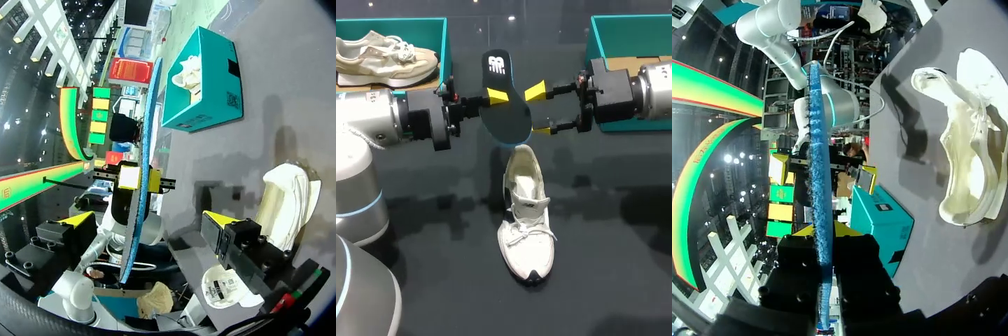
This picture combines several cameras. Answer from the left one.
Seen from the camera, which is farther off, point 72,59 or point 47,63? -> point 72,59
Which is further into the scene, point 254,149 or point 203,162? -> point 203,162
Could you estimate how far point 235,132 is from the camera? Report lengths in centimeters. Digits only. -> 39.3
In this photo, does point 220,254 lie less than 20cm from the point the shot was taken from? -> yes
How much distance separates the camera from point 70,176? Report lengths in centimeters. Digits only. -> 720.7
Taking depth into account, what's the distance between point 70,176 and point 220,254? Report lengths in centimeters. Digits only. -> 908.1
